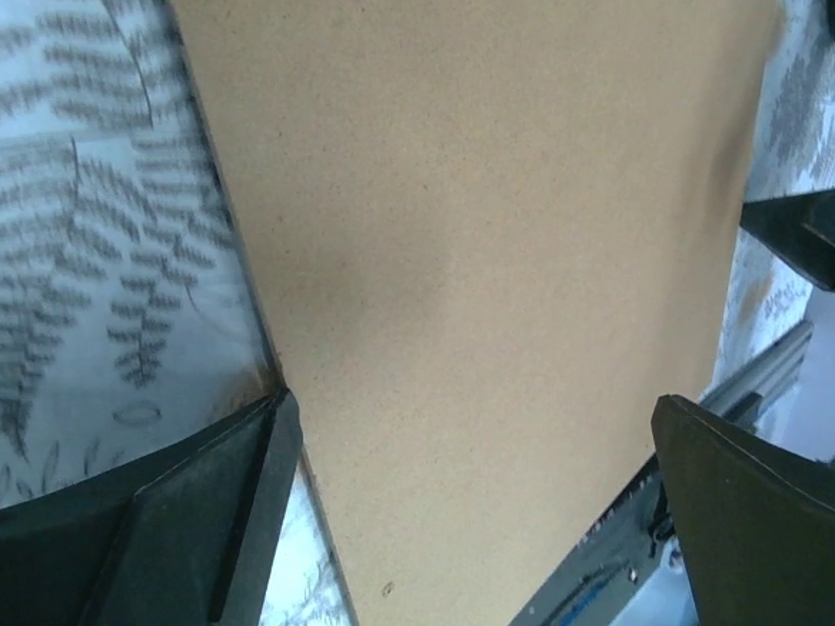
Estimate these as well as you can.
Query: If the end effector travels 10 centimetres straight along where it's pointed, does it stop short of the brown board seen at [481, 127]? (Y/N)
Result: N
